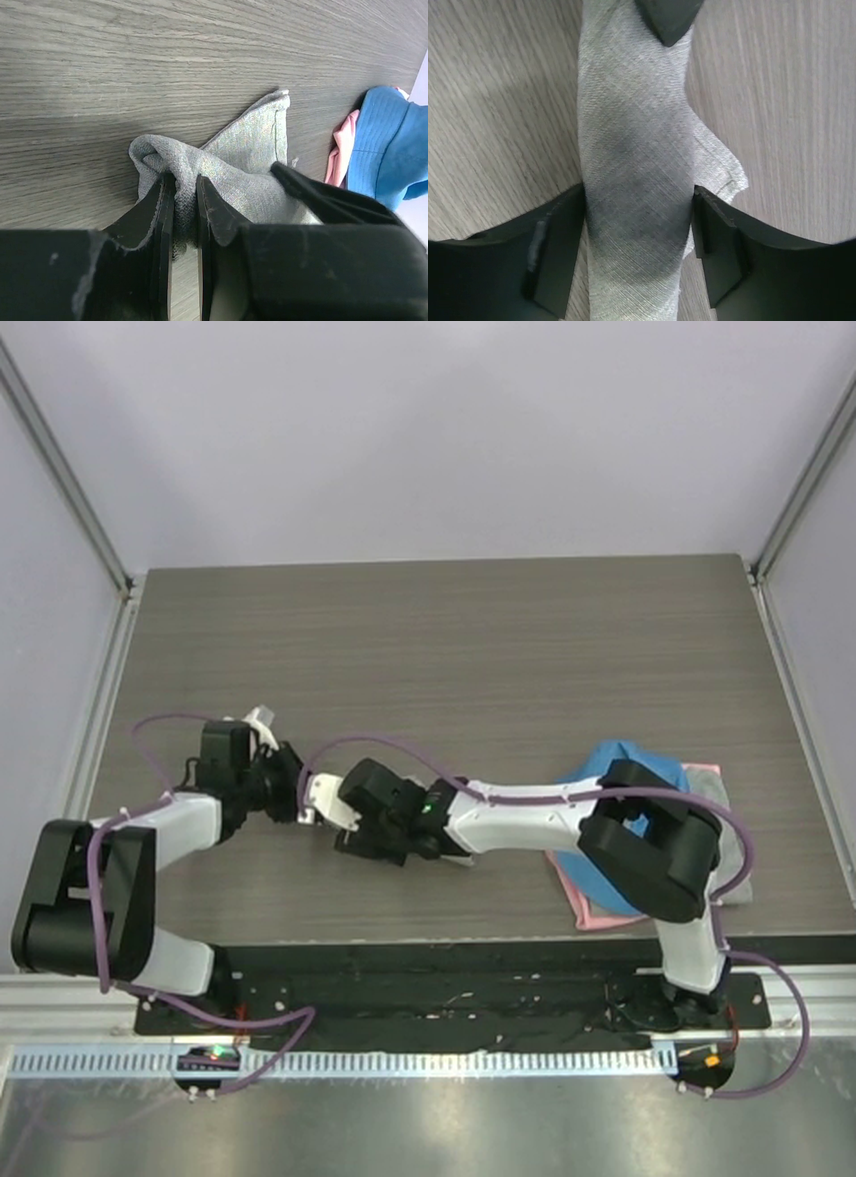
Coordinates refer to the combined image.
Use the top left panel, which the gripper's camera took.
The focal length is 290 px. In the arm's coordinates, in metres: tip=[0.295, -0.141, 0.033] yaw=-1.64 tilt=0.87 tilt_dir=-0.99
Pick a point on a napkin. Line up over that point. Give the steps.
Napkin: at (244, 159)
Spot straight below the gripper: (156, 165)
Gap right in the image ≈ 0.082 m
Gap up in the image ≈ -0.023 m (measured in the arm's xy plane; from this camera angle, the point appears above the landing spot)
Image right, in the arm's axes = (cos(yaw), sin(yaw)) = (cos(-1.64), sin(-1.64)) = (-0.069, -0.998)
Image up, in the arm's axes = (-sin(yaw), cos(yaw)) = (0.998, -0.069)
Move = gap right × image right + gap up × image up = 0.082 × (-0.069, -0.998) + (-0.023) × (0.998, -0.069) = (-0.029, -0.080) m
Target = tip + move = (0.295, -0.141) + (-0.029, -0.080) = (0.266, -0.221) m
Distance to move = √((-0.029)² + (-0.080)²) = 0.085 m
Lined up to begin with (within 0.02 m)? 0.085 ≥ 0.02, so no
